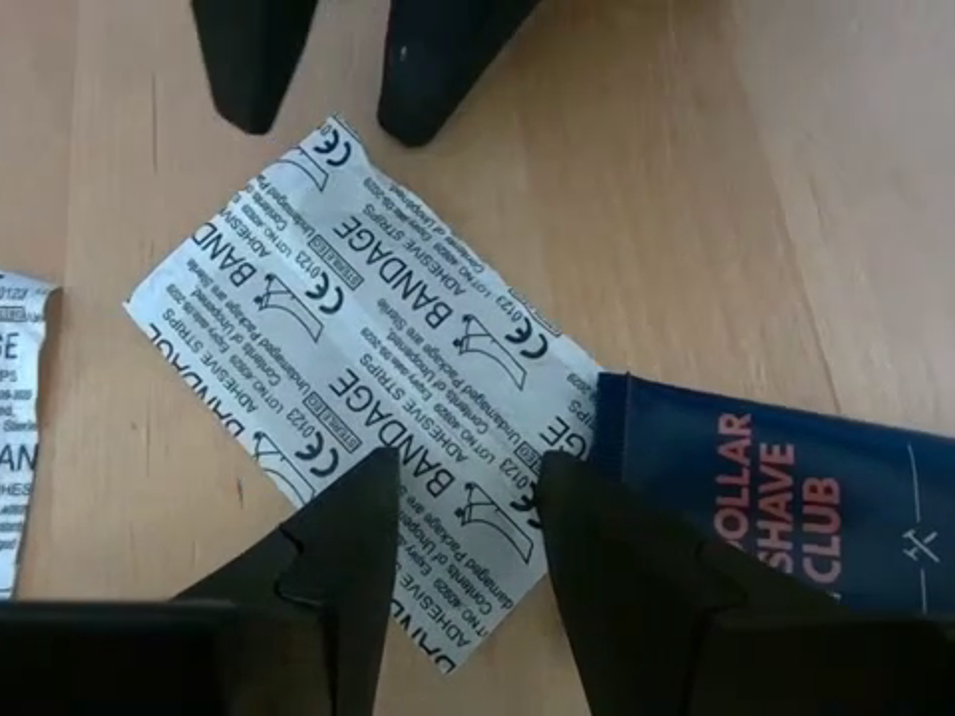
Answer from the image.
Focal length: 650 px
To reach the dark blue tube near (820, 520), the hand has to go right.
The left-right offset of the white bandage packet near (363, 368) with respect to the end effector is 0.02 m left.
